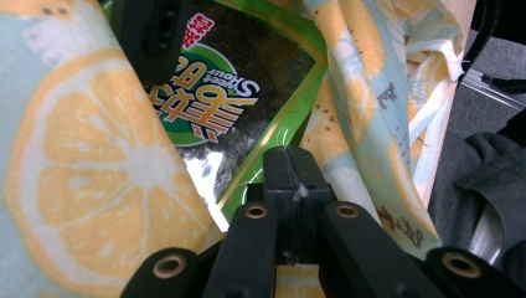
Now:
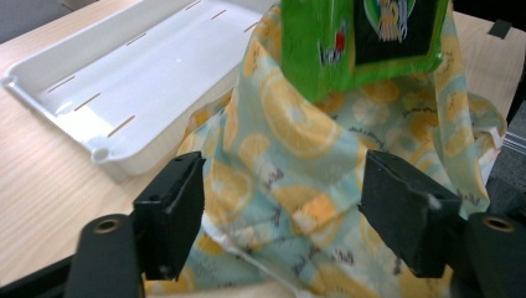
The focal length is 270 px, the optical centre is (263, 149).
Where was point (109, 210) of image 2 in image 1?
out of view
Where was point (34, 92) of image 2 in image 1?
out of view
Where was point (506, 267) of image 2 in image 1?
on the gripper
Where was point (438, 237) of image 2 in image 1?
on the gripper
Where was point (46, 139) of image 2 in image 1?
out of view
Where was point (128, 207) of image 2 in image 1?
out of view
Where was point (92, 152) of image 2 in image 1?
out of view
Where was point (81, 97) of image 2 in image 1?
out of view
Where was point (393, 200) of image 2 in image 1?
on the gripper
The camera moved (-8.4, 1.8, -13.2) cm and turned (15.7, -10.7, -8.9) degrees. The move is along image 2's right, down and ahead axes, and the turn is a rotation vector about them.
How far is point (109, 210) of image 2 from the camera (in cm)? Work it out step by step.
Same point in image 1: out of view, so can't triangulate
Depth ≈ 23.6 cm
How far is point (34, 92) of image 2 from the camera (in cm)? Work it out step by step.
Same point in image 1: out of view, so can't triangulate
Depth ≈ 31.5 cm
